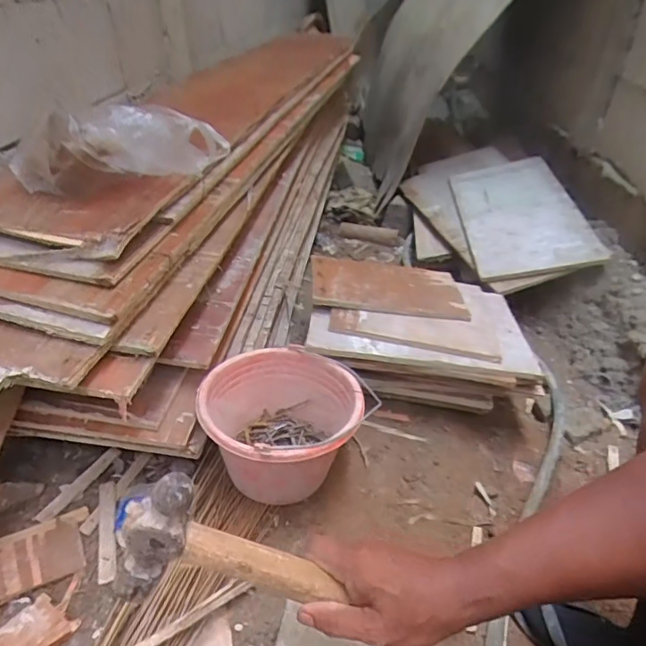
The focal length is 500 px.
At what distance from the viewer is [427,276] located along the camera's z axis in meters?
1.106

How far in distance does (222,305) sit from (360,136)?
195.0cm

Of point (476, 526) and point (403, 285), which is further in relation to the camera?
point (403, 285)

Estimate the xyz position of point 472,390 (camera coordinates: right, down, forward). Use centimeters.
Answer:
(28.5, 12.9, 95.1)

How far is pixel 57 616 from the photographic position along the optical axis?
647mm

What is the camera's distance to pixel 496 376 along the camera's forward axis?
35.08 inches

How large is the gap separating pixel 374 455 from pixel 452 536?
189mm

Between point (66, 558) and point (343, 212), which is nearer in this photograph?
point (66, 558)

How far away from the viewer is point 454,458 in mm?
946

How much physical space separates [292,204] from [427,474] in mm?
878

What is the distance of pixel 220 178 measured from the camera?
3.319ft

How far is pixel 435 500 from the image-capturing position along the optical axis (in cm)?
85.4

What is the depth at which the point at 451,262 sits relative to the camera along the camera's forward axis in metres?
1.457

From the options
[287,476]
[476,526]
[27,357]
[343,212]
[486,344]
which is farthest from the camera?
[343,212]

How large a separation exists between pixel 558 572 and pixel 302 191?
1.393m

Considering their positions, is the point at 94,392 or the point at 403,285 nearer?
the point at 94,392

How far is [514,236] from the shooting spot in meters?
1.424

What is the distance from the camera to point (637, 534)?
13.73 inches

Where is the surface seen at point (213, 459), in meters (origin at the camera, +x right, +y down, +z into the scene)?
(-0.193, 0.240, 0.879)

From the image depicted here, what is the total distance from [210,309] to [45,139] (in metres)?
0.362

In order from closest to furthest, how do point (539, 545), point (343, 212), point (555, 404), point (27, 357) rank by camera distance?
point (539, 545)
point (27, 357)
point (555, 404)
point (343, 212)

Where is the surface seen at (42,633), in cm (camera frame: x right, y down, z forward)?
(-35.0, 38.7, 62.2)

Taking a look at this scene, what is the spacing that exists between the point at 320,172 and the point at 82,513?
1343 mm
